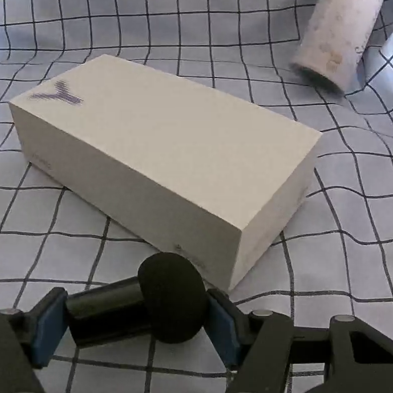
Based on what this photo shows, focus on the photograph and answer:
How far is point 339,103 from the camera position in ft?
1.06

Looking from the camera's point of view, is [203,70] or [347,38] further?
[203,70]

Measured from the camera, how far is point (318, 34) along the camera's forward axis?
1.011ft

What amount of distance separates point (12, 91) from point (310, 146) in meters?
0.28

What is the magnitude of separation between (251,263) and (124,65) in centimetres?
16.2

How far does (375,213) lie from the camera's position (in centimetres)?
22.4

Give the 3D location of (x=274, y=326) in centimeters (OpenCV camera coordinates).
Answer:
(2.0, 3.1, 8.6)

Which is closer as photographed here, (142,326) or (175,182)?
(142,326)

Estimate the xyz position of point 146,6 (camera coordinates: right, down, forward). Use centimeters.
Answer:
(-4.9, -20.7, 37.0)

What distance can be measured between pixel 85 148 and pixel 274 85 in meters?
0.22

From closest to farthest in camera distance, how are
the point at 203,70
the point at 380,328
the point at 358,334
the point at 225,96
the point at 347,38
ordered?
1. the point at 358,334
2. the point at 380,328
3. the point at 225,96
4. the point at 347,38
5. the point at 203,70

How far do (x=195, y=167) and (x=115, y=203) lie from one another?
0.05m

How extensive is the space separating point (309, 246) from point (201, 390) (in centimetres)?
9.5

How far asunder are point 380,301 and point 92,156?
17.2 cm

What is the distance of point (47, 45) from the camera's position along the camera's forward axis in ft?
1.28

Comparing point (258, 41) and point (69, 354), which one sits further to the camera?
point (258, 41)

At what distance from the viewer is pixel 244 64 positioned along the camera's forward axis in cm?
37.4

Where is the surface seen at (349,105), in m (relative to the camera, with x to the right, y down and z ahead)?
(0.145, -0.083, 0.326)

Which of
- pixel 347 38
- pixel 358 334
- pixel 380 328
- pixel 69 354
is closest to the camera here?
pixel 358 334

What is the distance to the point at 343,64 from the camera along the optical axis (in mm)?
307

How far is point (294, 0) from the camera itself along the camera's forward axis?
1.177 feet

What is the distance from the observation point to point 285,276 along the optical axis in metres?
0.18

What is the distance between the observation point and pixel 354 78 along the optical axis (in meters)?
0.34
